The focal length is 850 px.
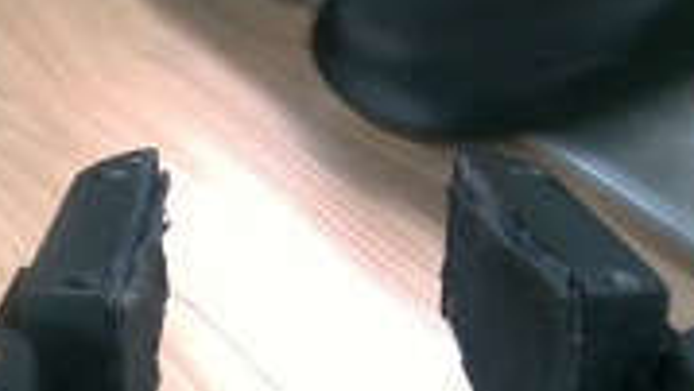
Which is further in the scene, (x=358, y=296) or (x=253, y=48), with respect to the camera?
(x=253, y=48)

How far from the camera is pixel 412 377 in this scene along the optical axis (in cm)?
23.4

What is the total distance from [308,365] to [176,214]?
0.068m

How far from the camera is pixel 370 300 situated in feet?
0.813

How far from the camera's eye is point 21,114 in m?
0.299

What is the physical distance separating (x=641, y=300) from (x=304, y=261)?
7.27 inches

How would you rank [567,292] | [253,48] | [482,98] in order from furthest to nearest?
1. [253,48]
2. [482,98]
3. [567,292]

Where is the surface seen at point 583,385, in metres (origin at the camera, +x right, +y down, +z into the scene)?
(0.020, 0.017, 0.078)

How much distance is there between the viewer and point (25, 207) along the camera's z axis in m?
0.275

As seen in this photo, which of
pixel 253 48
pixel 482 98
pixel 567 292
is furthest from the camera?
pixel 253 48

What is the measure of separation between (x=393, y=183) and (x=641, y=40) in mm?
81

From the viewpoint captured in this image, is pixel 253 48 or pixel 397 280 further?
pixel 253 48

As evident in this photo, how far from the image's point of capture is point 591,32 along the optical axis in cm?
24.7

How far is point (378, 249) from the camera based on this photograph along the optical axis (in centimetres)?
25.6

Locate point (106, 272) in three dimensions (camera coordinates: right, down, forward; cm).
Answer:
(-2.1, 0.7, 7.3)

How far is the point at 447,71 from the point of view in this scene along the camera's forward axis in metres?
0.243

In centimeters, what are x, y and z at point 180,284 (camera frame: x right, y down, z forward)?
(-5.1, 2.7, 25.5)

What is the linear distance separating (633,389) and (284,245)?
0.616 feet

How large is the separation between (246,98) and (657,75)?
130 millimetres

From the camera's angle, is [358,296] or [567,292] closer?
[567,292]

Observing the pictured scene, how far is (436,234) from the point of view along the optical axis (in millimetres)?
257

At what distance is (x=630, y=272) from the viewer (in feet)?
0.258
